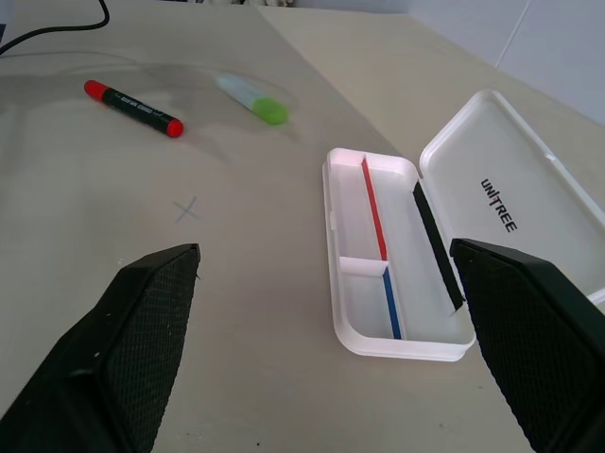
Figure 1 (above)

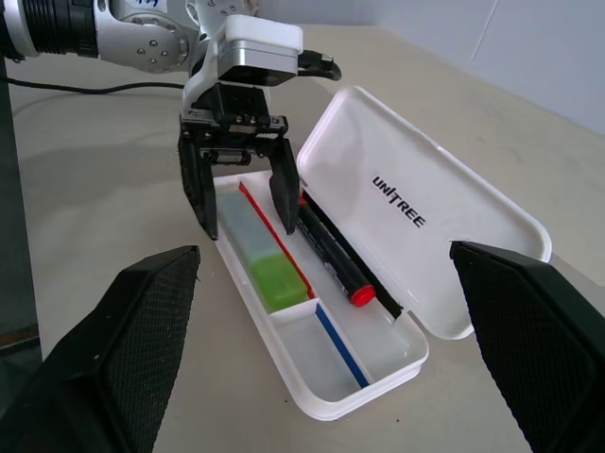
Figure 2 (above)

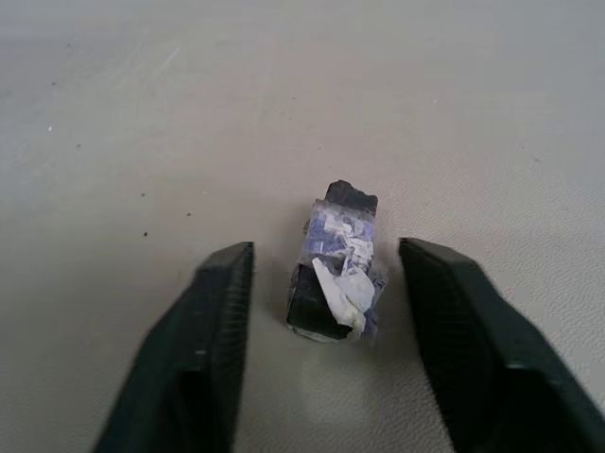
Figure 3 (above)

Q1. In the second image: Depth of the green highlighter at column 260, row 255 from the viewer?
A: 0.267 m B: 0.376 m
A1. A: 0.267 m

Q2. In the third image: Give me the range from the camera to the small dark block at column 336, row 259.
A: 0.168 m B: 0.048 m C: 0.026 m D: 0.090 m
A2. D: 0.090 m

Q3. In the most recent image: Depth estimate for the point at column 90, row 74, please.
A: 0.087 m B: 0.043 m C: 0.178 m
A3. C: 0.178 m

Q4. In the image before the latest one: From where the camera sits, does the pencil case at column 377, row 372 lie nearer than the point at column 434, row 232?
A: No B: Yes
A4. B: Yes

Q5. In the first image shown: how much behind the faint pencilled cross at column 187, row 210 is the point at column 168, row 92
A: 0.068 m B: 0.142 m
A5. B: 0.142 m

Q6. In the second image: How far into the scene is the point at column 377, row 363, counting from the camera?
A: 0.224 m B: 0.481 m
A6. A: 0.224 m

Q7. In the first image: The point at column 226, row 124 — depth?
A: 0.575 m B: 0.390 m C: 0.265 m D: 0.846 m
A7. B: 0.390 m

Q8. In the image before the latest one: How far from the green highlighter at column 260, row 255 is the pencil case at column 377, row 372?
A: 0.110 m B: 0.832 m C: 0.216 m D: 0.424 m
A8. A: 0.110 m

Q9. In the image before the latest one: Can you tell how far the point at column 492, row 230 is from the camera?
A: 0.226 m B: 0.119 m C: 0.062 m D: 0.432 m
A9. A: 0.226 m

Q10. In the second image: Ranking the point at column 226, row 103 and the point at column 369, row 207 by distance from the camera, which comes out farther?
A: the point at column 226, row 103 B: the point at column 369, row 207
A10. B: the point at column 369, row 207

